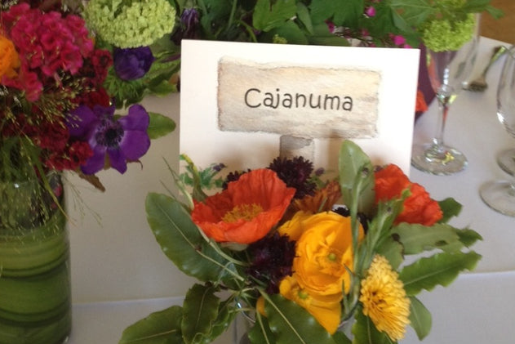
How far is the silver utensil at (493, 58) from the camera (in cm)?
118.5
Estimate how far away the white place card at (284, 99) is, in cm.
64.7
